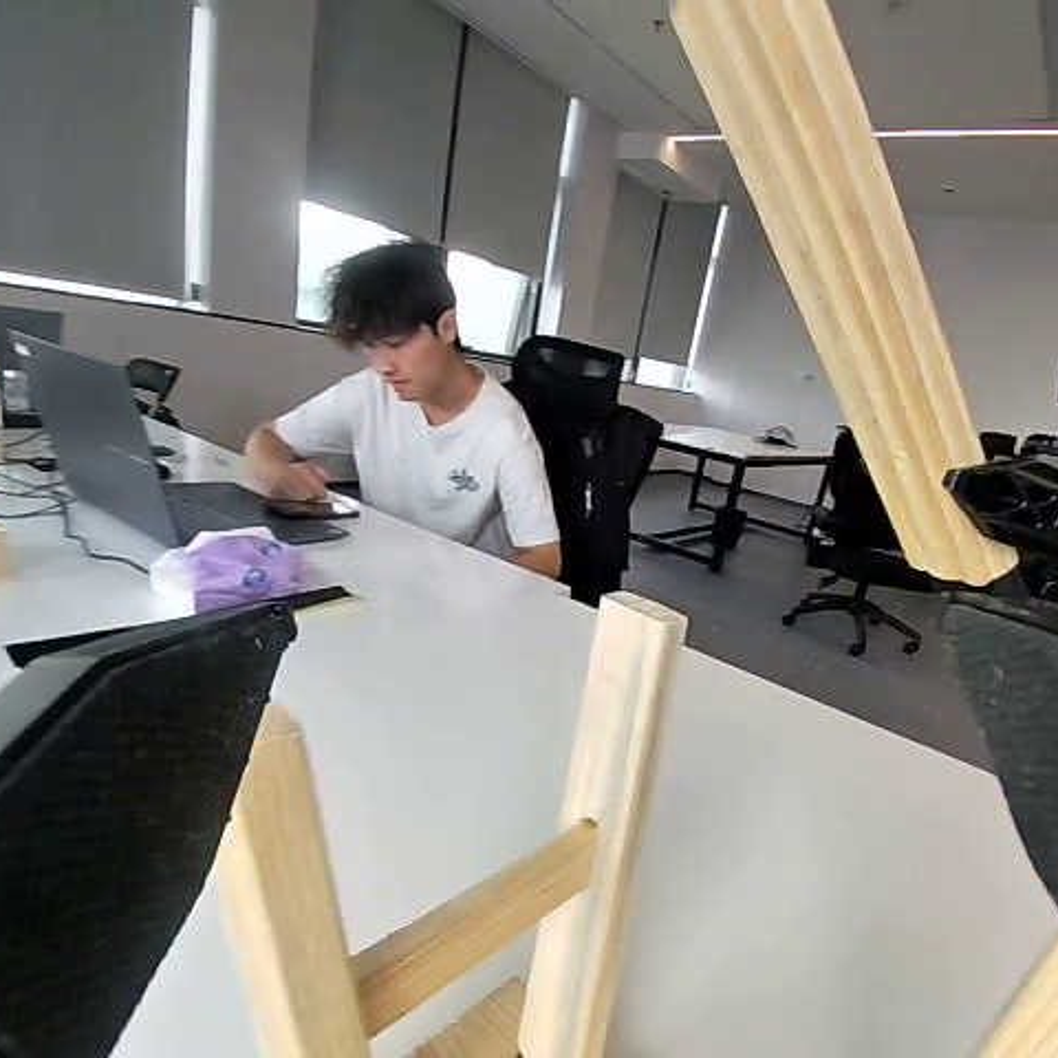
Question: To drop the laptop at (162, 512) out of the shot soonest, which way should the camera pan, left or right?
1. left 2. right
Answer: 2

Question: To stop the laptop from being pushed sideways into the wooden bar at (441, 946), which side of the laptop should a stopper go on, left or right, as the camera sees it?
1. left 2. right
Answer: 2

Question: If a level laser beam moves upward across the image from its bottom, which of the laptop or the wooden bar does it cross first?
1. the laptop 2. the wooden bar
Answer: 2

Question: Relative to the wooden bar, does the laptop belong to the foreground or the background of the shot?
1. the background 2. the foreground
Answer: 1

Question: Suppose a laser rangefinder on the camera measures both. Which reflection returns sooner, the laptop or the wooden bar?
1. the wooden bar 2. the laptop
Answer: 1

